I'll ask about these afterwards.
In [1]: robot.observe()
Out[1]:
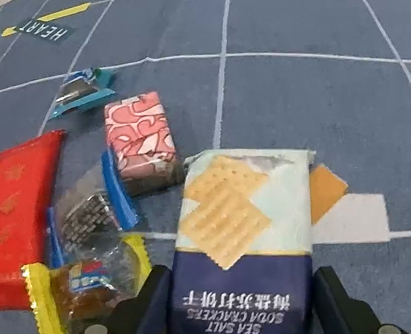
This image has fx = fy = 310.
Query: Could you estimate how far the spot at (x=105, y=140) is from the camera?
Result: Its depth is about 180 millimeters.
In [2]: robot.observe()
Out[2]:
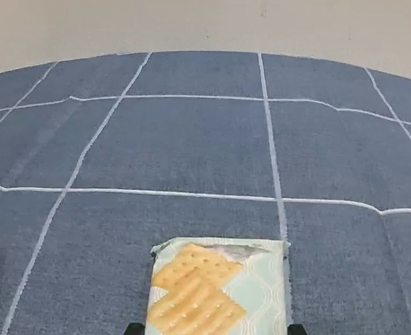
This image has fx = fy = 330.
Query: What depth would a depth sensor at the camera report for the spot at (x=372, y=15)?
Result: Depth: 325 millimeters.
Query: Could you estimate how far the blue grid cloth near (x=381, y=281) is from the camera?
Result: 135 millimeters, roughly.
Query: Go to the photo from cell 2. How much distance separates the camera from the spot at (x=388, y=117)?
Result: It's roughly 269 millimeters from the lens.
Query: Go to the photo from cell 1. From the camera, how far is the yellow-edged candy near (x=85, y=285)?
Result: I'd say 110 millimeters.
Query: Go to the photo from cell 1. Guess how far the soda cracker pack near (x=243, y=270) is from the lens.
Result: It's 107 millimeters away.
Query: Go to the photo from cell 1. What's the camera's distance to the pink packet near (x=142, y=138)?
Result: The depth is 143 millimeters.
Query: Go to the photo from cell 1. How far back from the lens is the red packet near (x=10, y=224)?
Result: About 144 millimeters.
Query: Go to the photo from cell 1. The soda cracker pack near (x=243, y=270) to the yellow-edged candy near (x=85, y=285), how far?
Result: 61 millimeters or so.
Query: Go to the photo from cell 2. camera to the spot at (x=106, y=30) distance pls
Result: It's about 374 millimeters away.
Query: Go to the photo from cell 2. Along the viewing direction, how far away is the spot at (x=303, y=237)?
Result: It's about 158 millimeters away.
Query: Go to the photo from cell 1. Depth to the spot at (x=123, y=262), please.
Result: Looks like 130 millimeters.
